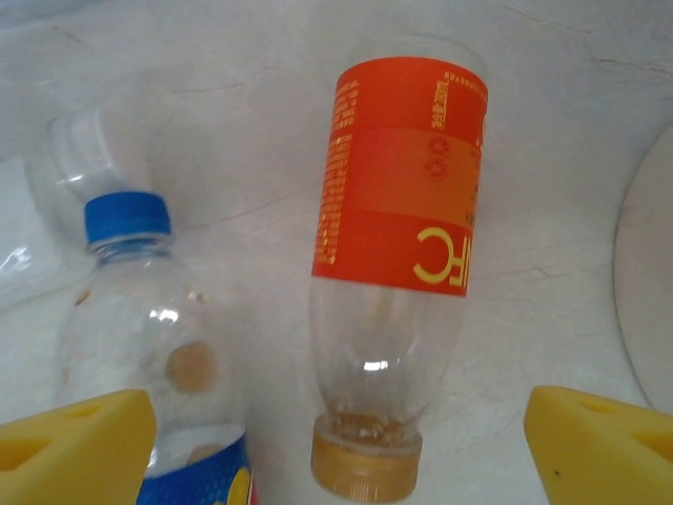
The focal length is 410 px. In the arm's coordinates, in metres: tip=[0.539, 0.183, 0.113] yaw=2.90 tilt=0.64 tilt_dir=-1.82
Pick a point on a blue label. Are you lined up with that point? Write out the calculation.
Blue label: pixel (221, 479)
Going straight down, the gripper lands at: (337, 380)
Gap right in the image ≈ -0.037 m
Gap up in the image ≈ -0.028 m
Image right, in the arm's axes = (cos(yaw), sin(yaw)) = (cos(2.90), sin(2.90)) = (-0.971, 0.239)
Image up, in the arm's axes = (-sin(yaw), cos(yaw)) = (-0.239, -0.971)
Move = gap right × image right + gap up × image up = -0.037 × (-0.971, 0.239) + (-0.028) × (-0.239, -0.971) = (0.043, 0.018) m
Goal = tip + move = (0.539, 0.183) + (0.043, 0.018) = (0.582, 0.201) m
Length of the move = √(0.043² + 0.018²) = 0.047 m
Lined up (within 0.02 m)? 0.047 ≥ 0.02, so no
